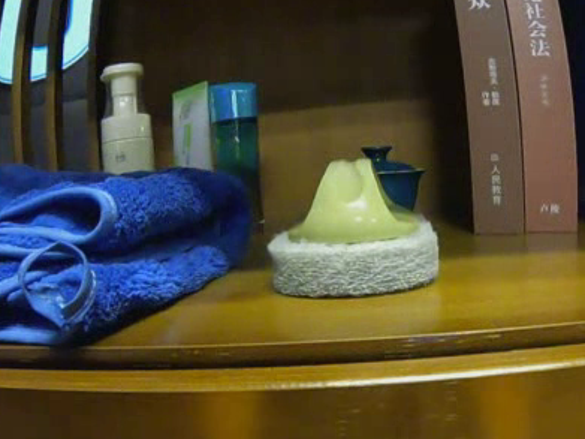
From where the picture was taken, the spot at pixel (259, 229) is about 405 millimetres away.
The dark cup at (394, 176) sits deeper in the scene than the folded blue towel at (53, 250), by 200 millimetres.
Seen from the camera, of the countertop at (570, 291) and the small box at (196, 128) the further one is the small box.
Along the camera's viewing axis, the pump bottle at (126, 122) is 396 millimetres out.
